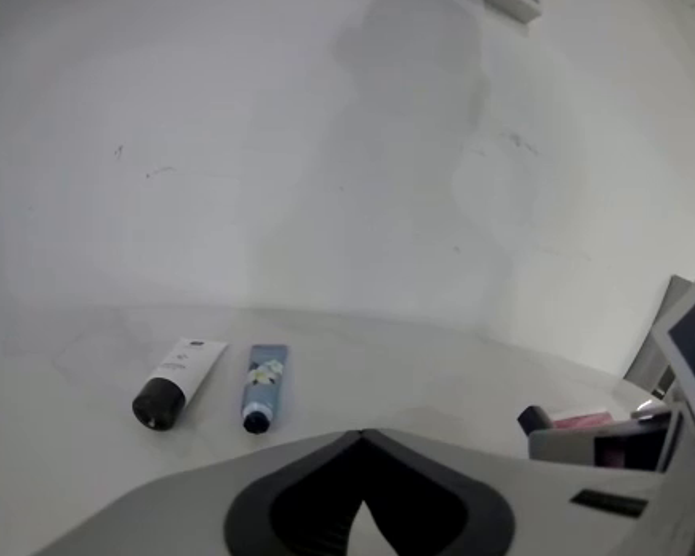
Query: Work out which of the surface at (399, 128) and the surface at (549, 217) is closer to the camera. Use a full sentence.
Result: Of the surface at (399, 128) and the surface at (549, 217), nearest the camera position is the surface at (399, 128).
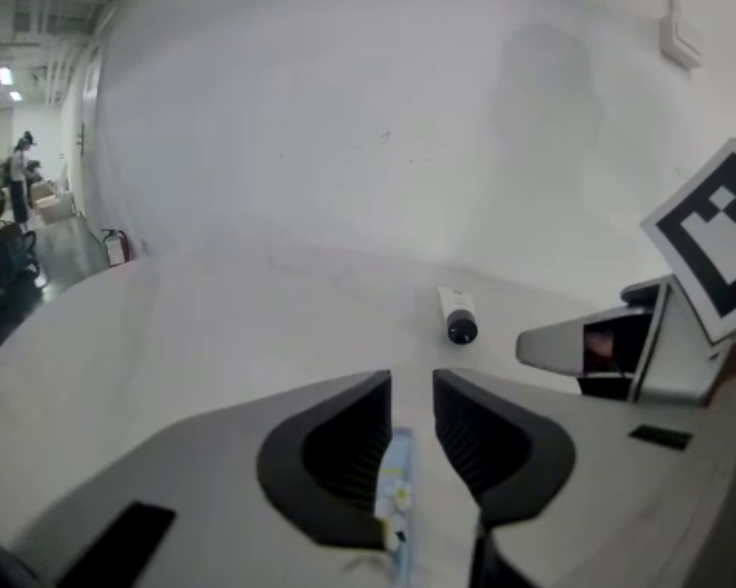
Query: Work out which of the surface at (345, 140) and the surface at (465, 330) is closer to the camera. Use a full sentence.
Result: Of the surface at (345, 140) and the surface at (465, 330), nearest the camera position is the surface at (465, 330).
